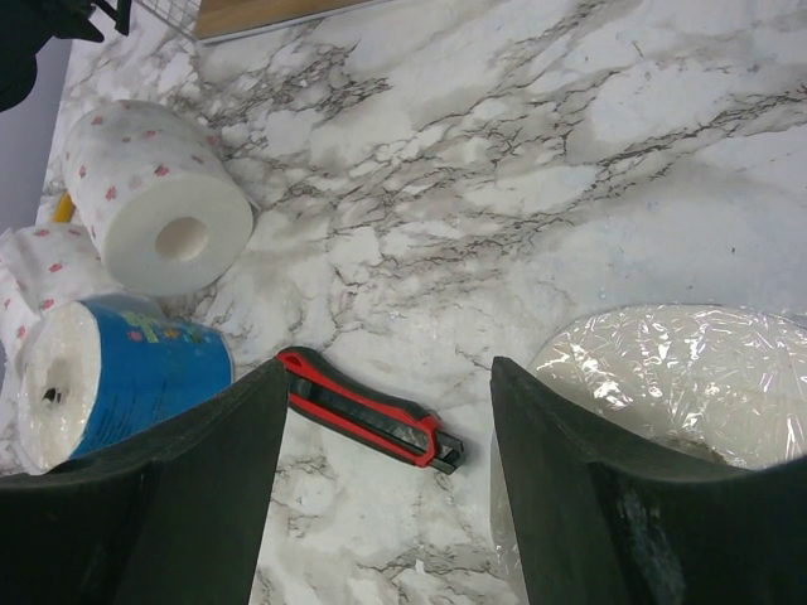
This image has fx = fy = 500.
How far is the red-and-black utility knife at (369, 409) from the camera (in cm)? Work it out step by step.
Physical size ~ 3.2 cm
Edge pixels: (353, 441), (378, 392)
Size in the image = sqrt((378 - 353)**2 + (441 - 392)**2) = 55 px
Depth = focal length * physical size / size in the image = 500 * 3.2 / 55 = 29.1 cm
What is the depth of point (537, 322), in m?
0.265
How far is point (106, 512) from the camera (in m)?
0.060
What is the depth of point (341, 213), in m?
0.353
